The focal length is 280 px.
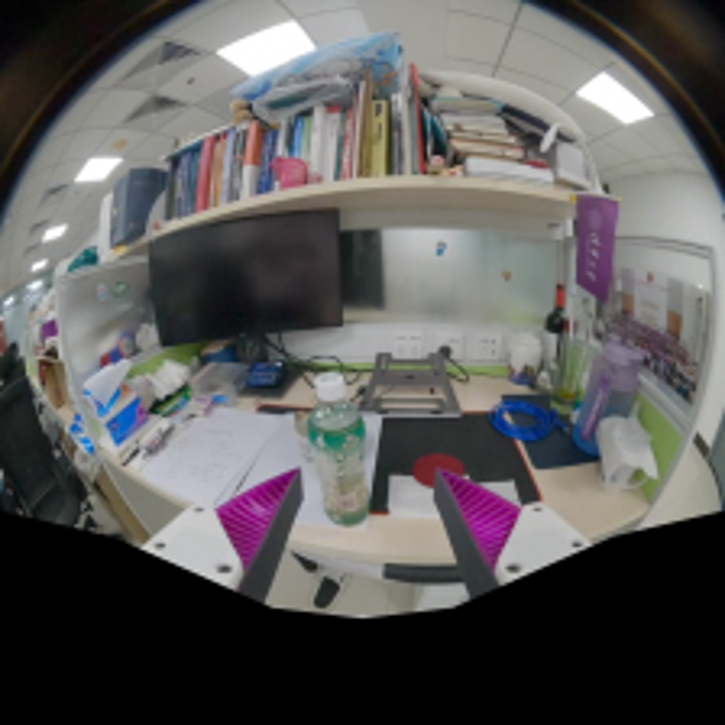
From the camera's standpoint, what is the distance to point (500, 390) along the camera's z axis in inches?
27.09

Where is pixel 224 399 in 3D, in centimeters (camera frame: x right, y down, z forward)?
(-35.2, 9.7, 65.6)

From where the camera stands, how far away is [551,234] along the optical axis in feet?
1.977

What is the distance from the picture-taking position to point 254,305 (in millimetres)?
701

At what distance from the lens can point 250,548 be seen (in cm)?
7.8

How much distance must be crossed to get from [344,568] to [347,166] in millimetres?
730

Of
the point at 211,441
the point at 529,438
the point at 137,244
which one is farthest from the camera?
the point at 137,244

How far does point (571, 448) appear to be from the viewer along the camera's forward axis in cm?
42.2

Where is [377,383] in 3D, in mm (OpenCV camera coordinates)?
(33, 53, 686)

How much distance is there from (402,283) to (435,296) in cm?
9.7

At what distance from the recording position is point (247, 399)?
703 mm

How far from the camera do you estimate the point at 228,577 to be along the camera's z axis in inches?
2.19

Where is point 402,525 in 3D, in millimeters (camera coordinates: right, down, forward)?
(54, 224, 337)

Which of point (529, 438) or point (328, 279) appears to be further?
point (328, 279)

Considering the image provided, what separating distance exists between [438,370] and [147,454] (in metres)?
0.743

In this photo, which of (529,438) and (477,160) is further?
(529,438)

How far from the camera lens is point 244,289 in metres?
0.681

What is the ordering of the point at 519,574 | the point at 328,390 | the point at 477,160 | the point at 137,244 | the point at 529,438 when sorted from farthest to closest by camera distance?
the point at 137,244, the point at 529,438, the point at 477,160, the point at 328,390, the point at 519,574

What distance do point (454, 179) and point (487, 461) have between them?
51.1 cm

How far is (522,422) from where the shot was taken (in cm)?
53.6

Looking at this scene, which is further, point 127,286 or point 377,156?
point 127,286

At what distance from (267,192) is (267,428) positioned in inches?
21.77

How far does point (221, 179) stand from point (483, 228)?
704 mm
